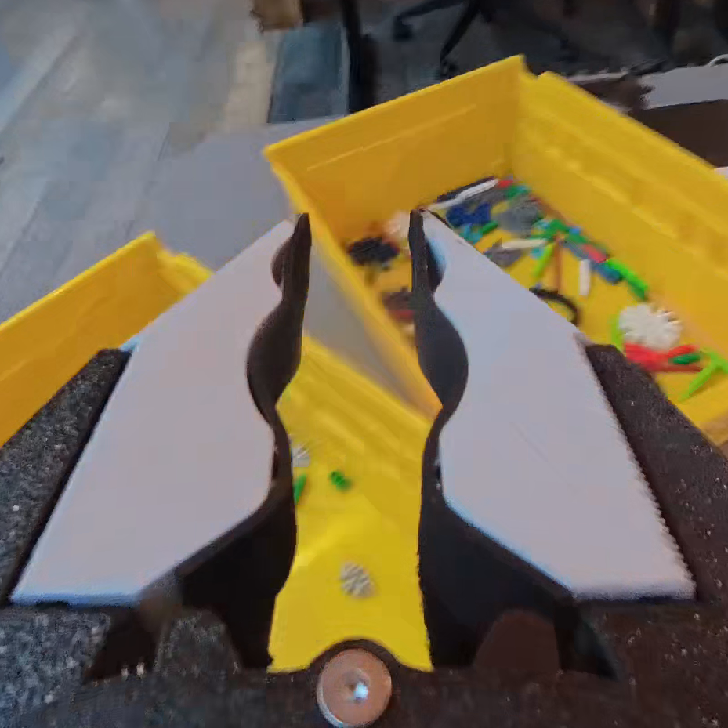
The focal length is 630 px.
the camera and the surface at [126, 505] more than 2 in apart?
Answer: yes
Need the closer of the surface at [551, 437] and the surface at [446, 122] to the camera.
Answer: surface at [551, 437]
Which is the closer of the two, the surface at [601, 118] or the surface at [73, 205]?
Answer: surface at [601, 118]
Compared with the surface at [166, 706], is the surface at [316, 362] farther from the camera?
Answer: yes
